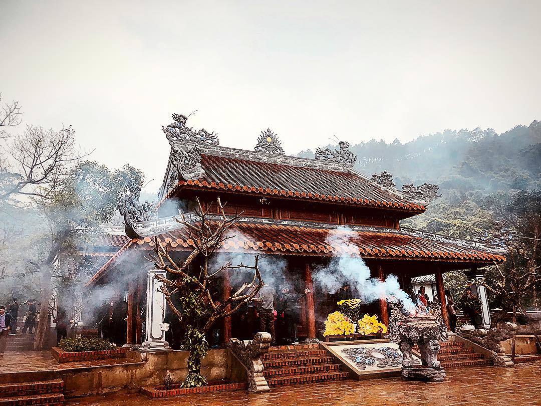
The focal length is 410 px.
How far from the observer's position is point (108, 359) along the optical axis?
10.9 m

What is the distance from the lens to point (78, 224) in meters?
14.4

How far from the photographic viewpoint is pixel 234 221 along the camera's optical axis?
9586 mm

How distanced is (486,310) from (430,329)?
21.8 ft

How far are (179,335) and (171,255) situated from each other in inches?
91.3

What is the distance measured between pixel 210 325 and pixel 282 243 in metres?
3.38

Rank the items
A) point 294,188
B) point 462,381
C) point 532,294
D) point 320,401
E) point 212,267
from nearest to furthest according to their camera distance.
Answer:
point 320,401, point 462,381, point 212,267, point 294,188, point 532,294

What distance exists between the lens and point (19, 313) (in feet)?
95.6

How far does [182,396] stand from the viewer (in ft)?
26.7

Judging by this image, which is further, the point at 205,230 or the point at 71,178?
the point at 71,178

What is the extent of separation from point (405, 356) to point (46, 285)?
43.4 feet

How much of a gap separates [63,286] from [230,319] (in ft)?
24.3

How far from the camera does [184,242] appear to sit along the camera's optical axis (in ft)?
32.8

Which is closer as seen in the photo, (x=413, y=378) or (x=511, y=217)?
(x=413, y=378)

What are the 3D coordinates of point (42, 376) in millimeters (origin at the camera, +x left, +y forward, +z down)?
(4629, 8336, 3519)

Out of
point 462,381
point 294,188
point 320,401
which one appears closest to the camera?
point 320,401

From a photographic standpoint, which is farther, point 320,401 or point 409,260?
point 409,260

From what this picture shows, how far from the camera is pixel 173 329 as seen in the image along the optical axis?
11586 mm

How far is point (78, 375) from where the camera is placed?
28.1ft

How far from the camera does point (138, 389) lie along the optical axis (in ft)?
29.6

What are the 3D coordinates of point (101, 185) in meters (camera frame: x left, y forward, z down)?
(6.53, 15.89, -0.67)

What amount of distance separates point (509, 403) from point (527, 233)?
85.4 feet

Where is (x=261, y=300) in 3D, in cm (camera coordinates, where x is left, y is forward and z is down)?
(22, 1010, 241)
